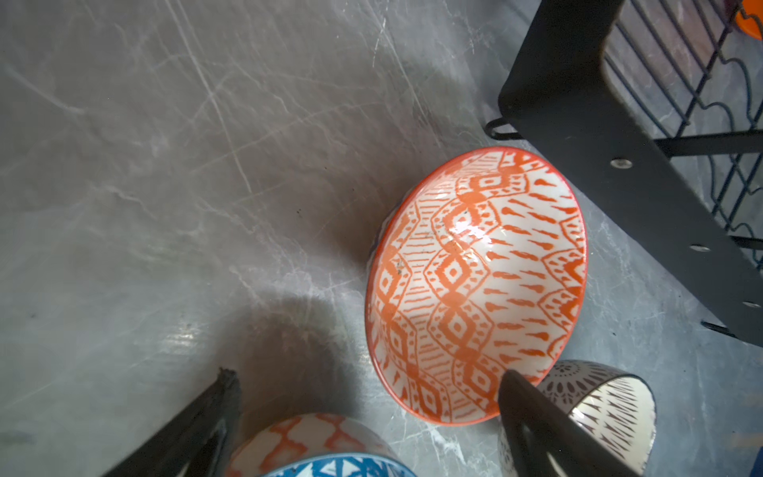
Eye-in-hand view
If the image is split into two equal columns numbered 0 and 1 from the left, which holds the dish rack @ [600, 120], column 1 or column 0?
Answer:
Column 1
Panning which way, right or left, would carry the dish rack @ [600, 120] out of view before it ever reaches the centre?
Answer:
Left
